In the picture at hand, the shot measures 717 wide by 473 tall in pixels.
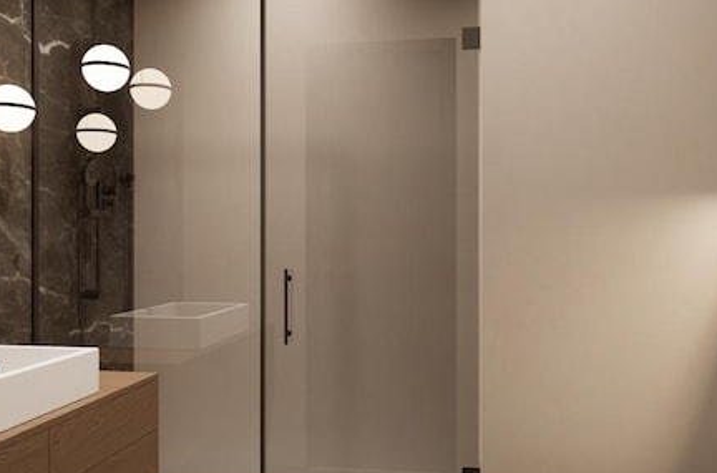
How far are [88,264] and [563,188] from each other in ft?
5.36

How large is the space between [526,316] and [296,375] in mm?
1081

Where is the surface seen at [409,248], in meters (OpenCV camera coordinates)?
(0.20, 0.05, 2.89)

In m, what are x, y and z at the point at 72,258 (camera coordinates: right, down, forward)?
(-1.01, 0.08, 2.61)

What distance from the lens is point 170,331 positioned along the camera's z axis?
2602mm

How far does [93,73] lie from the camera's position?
2.57 metres

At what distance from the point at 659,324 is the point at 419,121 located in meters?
1.24

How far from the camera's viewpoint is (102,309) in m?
2.60

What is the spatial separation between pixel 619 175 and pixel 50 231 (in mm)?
1879

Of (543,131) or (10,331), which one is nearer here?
(543,131)

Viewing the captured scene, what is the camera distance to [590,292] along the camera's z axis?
201cm

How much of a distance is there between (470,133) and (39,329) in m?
1.71

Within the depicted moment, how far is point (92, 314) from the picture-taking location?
2602 mm

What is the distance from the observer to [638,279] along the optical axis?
200 centimetres

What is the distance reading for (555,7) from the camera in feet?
6.67

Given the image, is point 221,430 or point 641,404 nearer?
point 641,404

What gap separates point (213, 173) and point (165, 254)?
0.33m

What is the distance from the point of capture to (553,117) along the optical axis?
2030mm

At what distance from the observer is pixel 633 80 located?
2001 mm

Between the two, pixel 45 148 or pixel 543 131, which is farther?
pixel 45 148

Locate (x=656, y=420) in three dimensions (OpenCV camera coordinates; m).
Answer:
(0.80, 0.49, 1.99)
